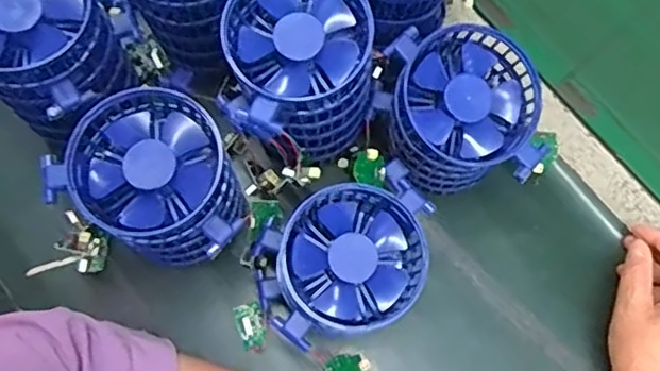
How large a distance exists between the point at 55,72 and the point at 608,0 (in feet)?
1.878

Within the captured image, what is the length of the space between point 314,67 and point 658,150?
506 millimetres

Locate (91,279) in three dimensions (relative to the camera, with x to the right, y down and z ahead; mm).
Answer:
(-180, 71, 476)

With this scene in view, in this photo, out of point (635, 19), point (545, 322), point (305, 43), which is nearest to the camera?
point (305, 43)

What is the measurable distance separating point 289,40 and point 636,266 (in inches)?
11.57

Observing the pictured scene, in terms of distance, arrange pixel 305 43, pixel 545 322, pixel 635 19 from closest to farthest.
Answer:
pixel 305 43 < pixel 545 322 < pixel 635 19

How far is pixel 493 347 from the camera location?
47.1cm

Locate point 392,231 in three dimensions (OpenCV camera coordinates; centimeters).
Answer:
(4.0, 2.9, 39.7)

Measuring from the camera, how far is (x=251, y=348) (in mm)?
461

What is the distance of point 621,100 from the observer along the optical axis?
27.83 inches

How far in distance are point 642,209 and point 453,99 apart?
21.2cm

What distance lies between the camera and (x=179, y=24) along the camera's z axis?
0.434 m

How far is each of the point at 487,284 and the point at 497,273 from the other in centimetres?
1.2

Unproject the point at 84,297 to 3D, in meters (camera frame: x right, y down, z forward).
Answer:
(-0.185, 0.084, 0.475)

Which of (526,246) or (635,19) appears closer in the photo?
(526,246)

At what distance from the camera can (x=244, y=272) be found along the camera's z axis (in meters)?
0.475

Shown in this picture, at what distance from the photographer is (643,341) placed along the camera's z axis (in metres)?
0.414

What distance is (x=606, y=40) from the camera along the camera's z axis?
27.20 inches

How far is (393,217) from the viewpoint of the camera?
1.312 ft

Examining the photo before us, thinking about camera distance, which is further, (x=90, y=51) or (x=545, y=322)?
(x=545, y=322)

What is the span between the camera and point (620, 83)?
0.700 metres

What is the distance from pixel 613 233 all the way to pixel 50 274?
43.8 centimetres

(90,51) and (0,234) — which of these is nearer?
(90,51)
